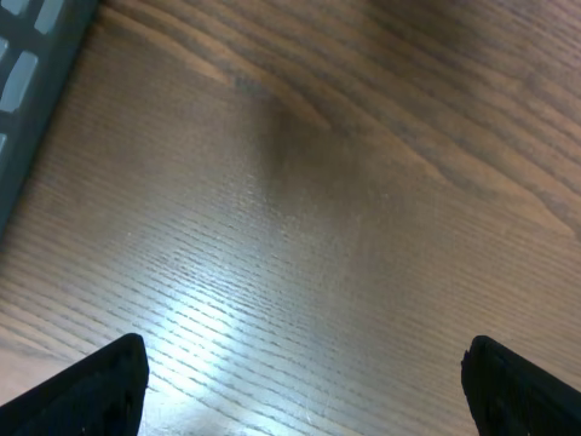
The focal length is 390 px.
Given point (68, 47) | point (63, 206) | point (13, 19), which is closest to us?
point (13, 19)

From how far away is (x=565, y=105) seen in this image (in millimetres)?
224

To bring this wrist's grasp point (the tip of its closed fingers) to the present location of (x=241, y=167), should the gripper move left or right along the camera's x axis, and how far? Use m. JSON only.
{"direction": "left", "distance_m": 0.030}

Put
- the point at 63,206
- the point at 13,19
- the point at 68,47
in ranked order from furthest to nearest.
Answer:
the point at 63,206 > the point at 68,47 > the point at 13,19

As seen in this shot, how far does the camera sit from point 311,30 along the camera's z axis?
218 mm

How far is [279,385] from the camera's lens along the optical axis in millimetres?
235

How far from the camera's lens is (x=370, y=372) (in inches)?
9.25

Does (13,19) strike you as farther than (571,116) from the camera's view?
No

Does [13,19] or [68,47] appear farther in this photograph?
[68,47]

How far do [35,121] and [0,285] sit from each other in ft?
0.321

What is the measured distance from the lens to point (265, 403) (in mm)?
236

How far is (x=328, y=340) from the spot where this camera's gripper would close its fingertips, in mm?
145

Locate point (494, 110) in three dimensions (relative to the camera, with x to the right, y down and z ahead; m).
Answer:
(0.119, -0.062, 0.223)

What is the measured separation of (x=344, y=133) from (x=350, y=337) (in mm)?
119

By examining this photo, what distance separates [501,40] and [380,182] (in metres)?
0.107

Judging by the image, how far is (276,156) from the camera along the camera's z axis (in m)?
0.224

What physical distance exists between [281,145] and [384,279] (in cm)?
9.8

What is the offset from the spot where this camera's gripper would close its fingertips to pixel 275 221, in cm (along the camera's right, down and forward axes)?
(-1.1, -3.2, 13.1)

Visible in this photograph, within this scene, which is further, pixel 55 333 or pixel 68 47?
pixel 55 333

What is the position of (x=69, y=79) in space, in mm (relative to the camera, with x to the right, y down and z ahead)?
(-121, -76, 218)

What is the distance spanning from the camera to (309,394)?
0.236 meters

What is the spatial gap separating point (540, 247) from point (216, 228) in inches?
7.61

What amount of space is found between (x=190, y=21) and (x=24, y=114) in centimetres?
9.7

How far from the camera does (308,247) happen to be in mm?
228

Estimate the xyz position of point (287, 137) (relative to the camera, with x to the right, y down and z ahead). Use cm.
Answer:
(-0.2, -4.5, 22.3)

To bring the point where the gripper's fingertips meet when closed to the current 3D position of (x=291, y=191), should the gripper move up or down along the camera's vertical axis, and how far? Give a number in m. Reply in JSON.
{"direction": "up", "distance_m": 0.049}

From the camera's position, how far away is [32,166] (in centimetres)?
22.1
